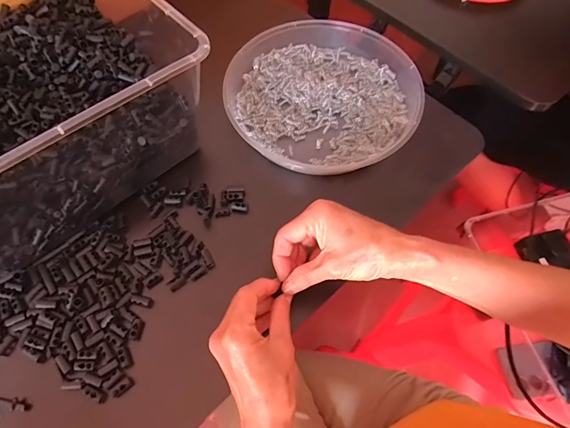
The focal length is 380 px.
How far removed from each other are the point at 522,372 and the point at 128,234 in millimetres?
619

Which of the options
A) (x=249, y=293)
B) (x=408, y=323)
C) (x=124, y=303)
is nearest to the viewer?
(x=249, y=293)

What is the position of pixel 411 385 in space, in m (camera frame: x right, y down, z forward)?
(0.162, 0.221, 0.494)

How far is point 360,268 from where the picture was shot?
11.90 inches

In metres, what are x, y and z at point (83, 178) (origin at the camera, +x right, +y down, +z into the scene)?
(-0.198, -0.035, 0.358)

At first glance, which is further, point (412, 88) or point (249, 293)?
point (412, 88)

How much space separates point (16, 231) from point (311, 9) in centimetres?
61.0

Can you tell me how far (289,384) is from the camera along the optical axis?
294 millimetres

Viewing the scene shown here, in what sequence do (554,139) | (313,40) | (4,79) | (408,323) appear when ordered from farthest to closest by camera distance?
(408,323) → (554,139) → (313,40) → (4,79)

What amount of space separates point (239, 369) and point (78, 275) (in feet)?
0.65

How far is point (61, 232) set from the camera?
0.37 metres

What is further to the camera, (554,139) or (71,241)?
(554,139)

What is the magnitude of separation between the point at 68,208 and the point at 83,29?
0.21 metres

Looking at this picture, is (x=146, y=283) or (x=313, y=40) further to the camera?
(x=313, y=40)

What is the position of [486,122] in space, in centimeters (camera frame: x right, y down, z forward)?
(36.8, -16.7, 70.7)

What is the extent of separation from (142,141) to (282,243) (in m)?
0.18

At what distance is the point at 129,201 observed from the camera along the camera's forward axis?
1.356 feet

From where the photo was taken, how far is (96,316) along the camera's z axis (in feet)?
1.15

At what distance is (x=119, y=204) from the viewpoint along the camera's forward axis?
1.338 feet

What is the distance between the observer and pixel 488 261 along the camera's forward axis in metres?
0.31

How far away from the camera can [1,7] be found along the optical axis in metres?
0.42

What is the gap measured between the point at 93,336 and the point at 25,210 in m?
0.14

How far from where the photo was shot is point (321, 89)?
0.48 metres
